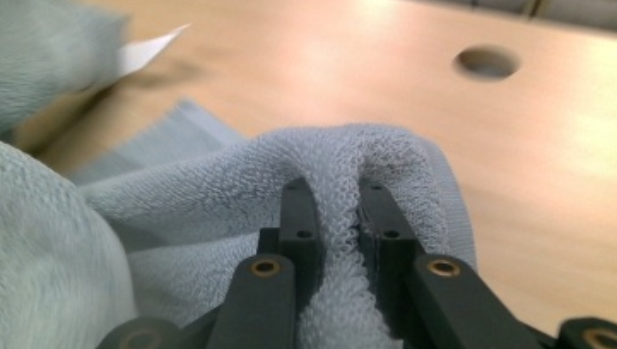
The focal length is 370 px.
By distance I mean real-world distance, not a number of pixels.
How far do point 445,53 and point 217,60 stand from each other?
0.21 m

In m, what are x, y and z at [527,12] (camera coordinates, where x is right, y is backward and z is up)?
(0.751, -1.307, 0.555)

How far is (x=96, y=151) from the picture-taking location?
0.30 metres

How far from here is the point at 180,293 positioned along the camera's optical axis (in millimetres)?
168

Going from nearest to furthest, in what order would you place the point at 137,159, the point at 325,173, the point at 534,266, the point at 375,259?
the point at 375,259, the point at 325,173, the point at 534,266, the point at 137,159

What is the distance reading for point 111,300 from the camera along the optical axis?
0.12 metres

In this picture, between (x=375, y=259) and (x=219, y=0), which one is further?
(x=219, y=0)

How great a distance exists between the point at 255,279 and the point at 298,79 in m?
0.28

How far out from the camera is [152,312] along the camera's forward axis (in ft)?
0.55

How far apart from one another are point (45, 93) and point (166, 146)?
92mm

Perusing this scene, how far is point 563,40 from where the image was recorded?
1.104ft

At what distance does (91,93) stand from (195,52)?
108mm

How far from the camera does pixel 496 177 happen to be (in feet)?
0.80

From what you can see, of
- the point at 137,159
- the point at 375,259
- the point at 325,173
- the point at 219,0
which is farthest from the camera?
the point at 219,0

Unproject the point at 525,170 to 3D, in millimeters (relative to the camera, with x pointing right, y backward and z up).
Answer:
(142, -246, 3)

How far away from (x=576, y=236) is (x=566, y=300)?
0.04 metres

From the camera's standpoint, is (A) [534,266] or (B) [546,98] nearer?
(A) [534,266]

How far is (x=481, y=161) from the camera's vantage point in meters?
0.25

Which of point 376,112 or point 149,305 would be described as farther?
point 376,112

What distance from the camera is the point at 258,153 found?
142 millimetres

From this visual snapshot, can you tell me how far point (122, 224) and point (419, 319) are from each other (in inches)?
5.56

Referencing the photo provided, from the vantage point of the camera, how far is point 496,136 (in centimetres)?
26.8

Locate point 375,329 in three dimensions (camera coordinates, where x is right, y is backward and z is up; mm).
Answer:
(15, -81, -34)
